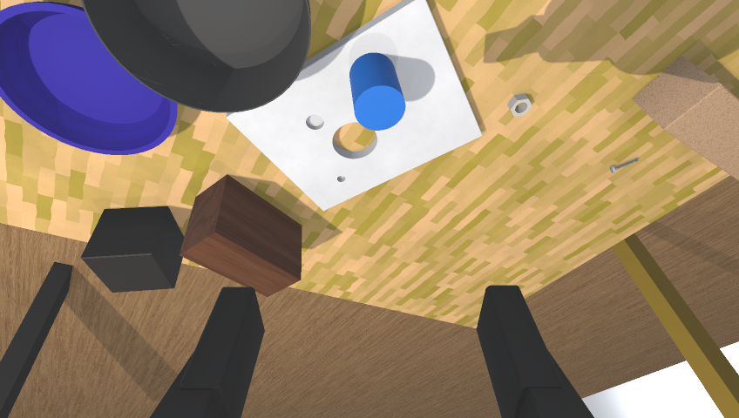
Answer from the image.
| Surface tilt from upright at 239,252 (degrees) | 89 |
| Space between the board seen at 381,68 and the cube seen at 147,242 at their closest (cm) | 12 |
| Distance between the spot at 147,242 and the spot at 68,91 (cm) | 13 |
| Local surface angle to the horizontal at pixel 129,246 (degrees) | 90 |
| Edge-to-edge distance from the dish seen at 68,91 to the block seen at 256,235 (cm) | 6 |
